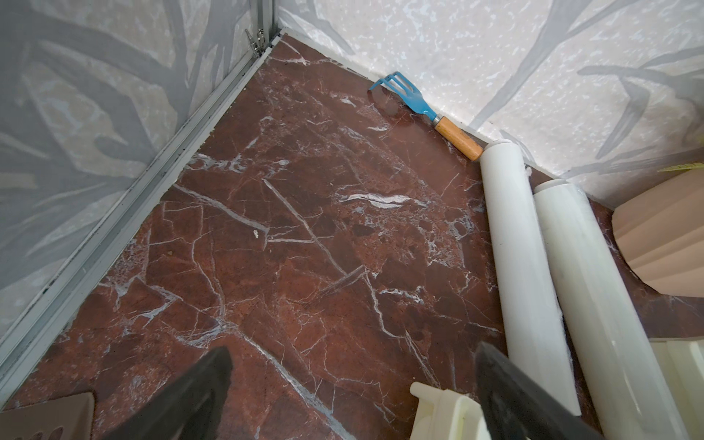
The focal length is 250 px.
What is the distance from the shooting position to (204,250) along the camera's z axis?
0.244 meters

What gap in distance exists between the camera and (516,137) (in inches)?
17.58

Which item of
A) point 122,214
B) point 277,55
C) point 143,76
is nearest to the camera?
point 143,76

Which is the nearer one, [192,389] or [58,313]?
[192,389]

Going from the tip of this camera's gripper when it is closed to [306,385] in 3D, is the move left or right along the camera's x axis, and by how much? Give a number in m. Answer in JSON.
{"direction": "left", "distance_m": 0.041}

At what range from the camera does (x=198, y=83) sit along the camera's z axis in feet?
1.090

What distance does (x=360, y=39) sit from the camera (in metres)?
0.394

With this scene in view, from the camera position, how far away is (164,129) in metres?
0.305

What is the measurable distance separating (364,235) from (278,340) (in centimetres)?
13.9

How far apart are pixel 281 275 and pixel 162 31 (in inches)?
10.48

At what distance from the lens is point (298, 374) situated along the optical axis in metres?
0.229

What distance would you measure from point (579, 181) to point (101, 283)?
71.7 cm

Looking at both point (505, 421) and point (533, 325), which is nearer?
point (505, 421)

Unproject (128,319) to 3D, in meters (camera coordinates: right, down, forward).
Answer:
(-0.189, 0.080, 0.209)

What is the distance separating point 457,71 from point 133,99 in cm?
42.8

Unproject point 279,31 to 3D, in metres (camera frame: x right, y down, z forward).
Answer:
(-0.117, -0.287, 0.403)

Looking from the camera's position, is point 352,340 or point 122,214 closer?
point 352,340

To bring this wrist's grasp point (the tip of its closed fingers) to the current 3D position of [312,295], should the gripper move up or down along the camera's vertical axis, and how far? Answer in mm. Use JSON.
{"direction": "down", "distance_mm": 25}

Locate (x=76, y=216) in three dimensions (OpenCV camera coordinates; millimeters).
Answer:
(-269, -2, 241)

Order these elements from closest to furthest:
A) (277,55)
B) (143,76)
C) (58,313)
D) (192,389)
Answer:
1. (192,389)
2. (58,313)
3. (143,76)
4. (277,55)

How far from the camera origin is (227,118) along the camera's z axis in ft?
0.988

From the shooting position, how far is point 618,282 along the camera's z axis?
0.303 meters

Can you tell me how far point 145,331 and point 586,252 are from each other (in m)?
0.500

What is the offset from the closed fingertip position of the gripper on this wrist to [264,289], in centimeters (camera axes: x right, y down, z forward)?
(-8.6, 1.6, 15.1)

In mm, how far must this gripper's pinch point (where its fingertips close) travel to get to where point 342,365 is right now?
170

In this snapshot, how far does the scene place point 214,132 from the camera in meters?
0.291

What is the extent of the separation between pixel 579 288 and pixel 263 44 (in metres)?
0.569
